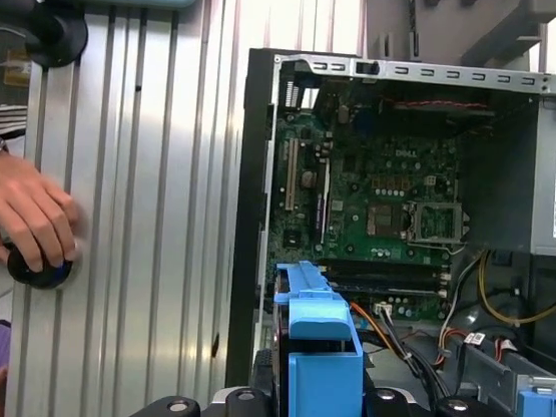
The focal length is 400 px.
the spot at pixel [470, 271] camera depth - 18.6 inches
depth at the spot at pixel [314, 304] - 4.8 inches
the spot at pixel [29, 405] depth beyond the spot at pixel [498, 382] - 5.1 inches
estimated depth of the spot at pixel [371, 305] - 18.3 inches
